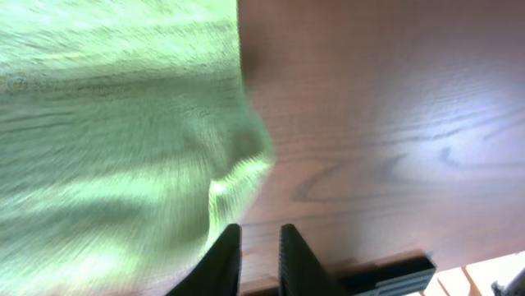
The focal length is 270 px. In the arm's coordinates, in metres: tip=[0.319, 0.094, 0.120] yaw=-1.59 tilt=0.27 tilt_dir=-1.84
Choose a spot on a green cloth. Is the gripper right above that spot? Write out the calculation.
Green cloth: pixel (137, 153)
Where the gripper would land: (217, 114)
Error right in the picture ≈ -0.064 m
Error up in the picture ≈ -0.026 m
Picture right, in the arm's axes = (cos(yaw), sin(yaw)) = (cos(-1.59), sin(-1.59)) = (-0.019, -1.000)
Picture up, in the arm's axes = (-sin(yaw), cos(yaw)) = (1.000, -0.019)
Move = error right × picture right + error up × picture up = -0.064 × (-0.019, -1.000) + (-0.026) × (1.000, -0.019) = (-0.025, 0.064) m
Goal = tip + move = (0.319, 0.094) + (-0.025, 0.064) = (0.294, 0.158) m
Length of the move = √((-0.025)² + 0.064²) = 0.069 m
Lined up (within 0.02 m)? 0.069 ≥ 0.02, so no
